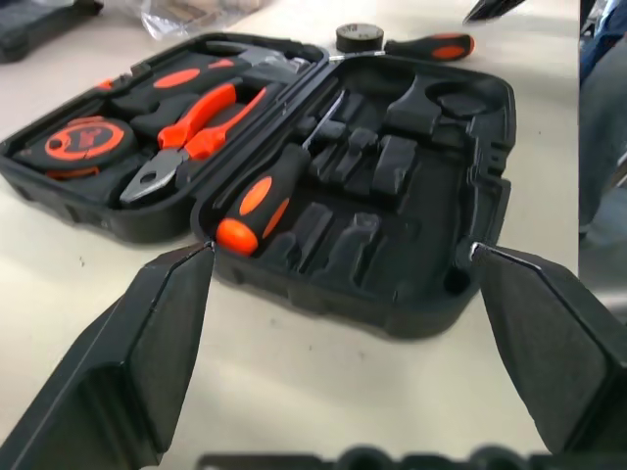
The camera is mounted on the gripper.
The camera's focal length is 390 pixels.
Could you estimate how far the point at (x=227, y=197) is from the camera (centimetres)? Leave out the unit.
21.0
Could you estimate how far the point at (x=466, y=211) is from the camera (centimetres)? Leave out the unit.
20.8
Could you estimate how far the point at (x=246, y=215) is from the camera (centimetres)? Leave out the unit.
19.7
